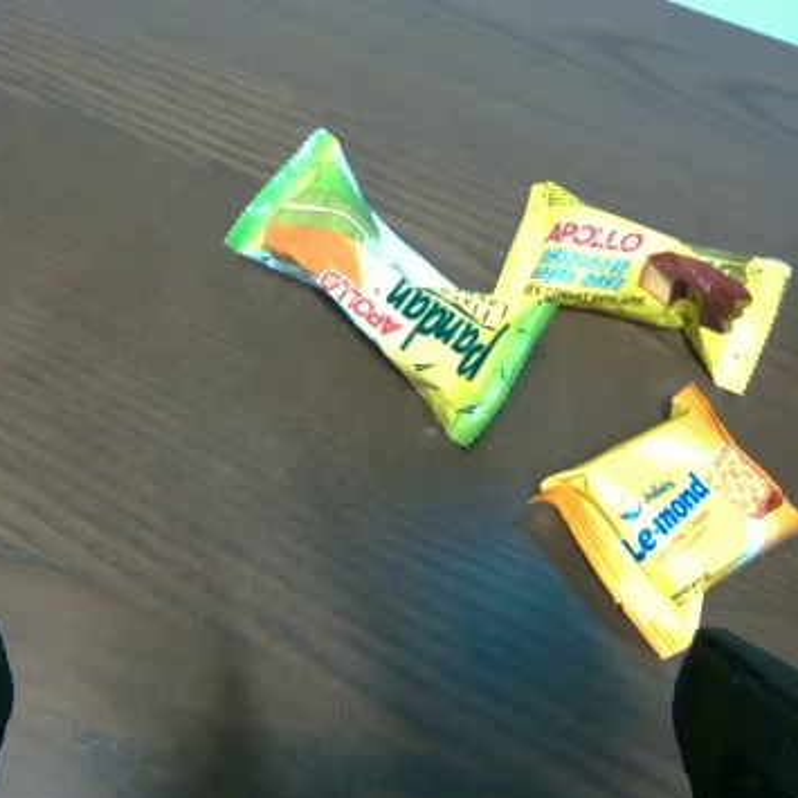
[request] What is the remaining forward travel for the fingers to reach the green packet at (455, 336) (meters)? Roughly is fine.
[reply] 0.16 metres.
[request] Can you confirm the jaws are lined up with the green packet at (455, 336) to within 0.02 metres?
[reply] No.
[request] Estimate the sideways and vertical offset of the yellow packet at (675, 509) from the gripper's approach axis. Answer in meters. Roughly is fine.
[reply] Right 0.10 metres and down 0.05 metres.
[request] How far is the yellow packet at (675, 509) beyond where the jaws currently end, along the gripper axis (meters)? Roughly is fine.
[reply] 0.11 metres.
